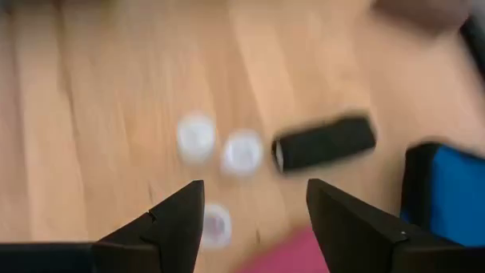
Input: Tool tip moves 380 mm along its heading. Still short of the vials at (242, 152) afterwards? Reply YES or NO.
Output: NO
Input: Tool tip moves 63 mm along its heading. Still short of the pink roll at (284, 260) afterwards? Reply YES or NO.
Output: YES
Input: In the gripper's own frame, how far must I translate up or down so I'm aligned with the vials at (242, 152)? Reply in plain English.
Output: In the end effector's frame, the vertical correction needed to align with the vials at (242, 152) is 46 mm down.
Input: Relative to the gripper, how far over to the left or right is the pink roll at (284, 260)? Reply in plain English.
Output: The side offset from the fingertips to the pink roll at (284, 260) works out to 39 mm to the right.
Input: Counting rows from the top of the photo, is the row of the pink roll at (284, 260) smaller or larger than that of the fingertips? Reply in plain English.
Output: The row number is larger for the pink roll at (284, 260).
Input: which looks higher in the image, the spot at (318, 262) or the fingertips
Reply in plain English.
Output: The fingertips are higher in the image.
